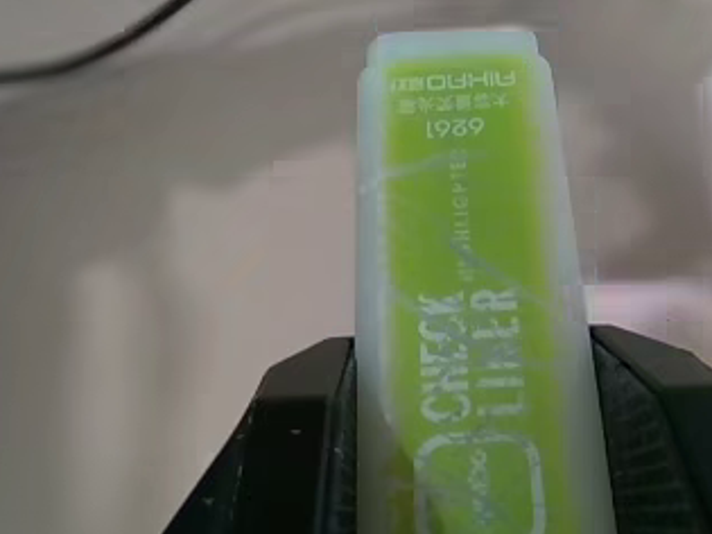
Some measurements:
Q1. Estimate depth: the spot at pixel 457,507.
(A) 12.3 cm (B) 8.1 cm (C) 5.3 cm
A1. B

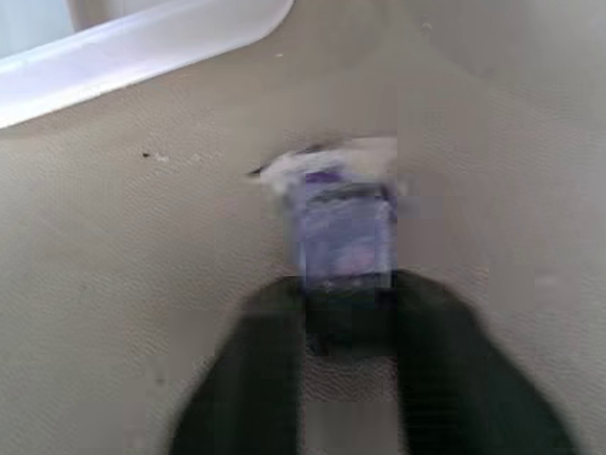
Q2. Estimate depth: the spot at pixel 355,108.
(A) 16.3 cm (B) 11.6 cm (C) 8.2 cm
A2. B

